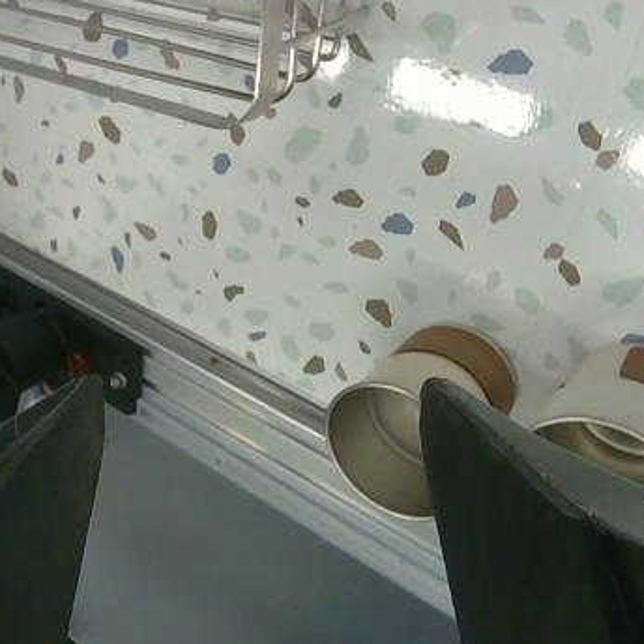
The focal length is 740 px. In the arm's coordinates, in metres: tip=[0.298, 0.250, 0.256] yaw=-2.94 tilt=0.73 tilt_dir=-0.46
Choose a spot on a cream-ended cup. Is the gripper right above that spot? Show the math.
Cream-ended cup: pixel (375, 446)
Where the gripper would land: (581, 153)
Gap right in the picture ≈ -0.068 m
Gap up in the picture ≈ -0.162 m
Picture right, in the arm's axes = (cos(yaw), sin(yaw)) = (cos(-2.94), sin(-2.94)) = (-0.980, -0.200)
Picture up, in the arm's axes = (-sin(yaw), cos(yaw)) = (0.200, -0.980)
Move = gap right × picture right + gap up × picture up = -0.068 × (-0.980, -0.200) + (-0.162) × (0.200, -0.980) = (0.034, 0.172) m
New position = tip + move = (0.298, 0.250) + (0.034, 0.172) = (0.332, 0.422) m
Distance to move = √(0.034² + 0.172²) = 0.175 m
Lined up (within 0.02 m)? 0.175 ≥ 0.02, so no
